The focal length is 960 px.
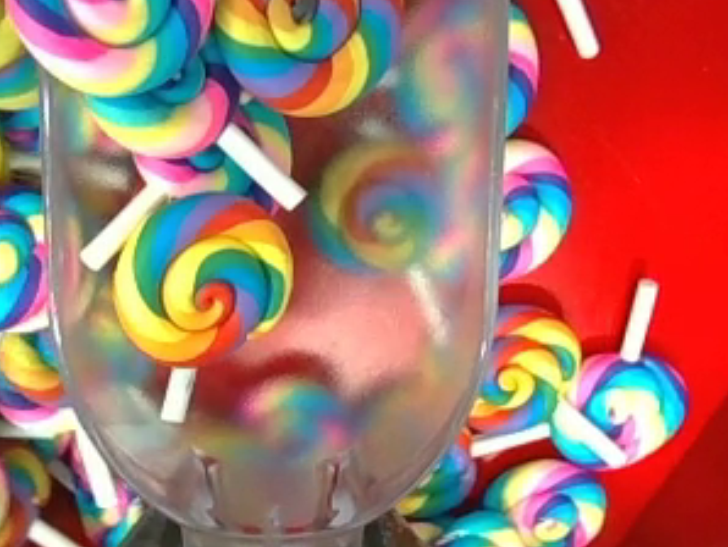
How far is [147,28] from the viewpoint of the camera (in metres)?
0.109

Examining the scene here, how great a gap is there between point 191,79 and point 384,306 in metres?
0.037

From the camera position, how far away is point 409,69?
0.125 metres

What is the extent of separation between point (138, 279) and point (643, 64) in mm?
105

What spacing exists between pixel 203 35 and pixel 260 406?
4.6 cm

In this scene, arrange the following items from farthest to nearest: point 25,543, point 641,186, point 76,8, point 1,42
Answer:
point 641,186 → point 25,543 → point 1,42 → point 76,8

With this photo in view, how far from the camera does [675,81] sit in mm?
180

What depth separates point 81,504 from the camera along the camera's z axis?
169mm

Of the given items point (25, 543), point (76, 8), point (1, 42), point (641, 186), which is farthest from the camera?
point (641, 186)

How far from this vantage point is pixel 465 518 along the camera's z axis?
0.623ft

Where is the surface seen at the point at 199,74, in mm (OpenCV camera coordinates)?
(-20, -23, 116)

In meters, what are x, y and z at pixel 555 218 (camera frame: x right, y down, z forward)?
(0.033, -0.009, 0.174)

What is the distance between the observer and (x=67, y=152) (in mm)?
119

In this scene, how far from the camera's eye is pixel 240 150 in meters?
0.120

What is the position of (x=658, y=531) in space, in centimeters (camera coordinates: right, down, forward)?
(6.3, 5.5, 20.5)

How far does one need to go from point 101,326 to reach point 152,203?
1.7 centimetres

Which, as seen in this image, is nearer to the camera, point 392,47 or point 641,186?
point 392,47

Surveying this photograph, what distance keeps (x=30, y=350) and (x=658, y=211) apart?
11.8cm

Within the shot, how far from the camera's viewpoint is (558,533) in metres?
0.194

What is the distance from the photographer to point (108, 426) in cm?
12.0

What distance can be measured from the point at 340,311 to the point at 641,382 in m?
0.088

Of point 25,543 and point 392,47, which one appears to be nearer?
point 392,47

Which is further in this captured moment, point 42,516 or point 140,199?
point 42,516
